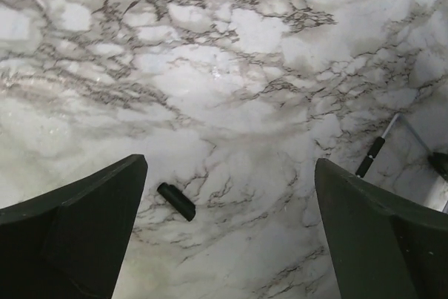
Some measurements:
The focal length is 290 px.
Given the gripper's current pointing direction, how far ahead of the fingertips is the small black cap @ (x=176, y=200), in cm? 3.4 cm.
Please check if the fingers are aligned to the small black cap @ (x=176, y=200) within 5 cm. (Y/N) N.
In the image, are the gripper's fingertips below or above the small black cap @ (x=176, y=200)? Above.
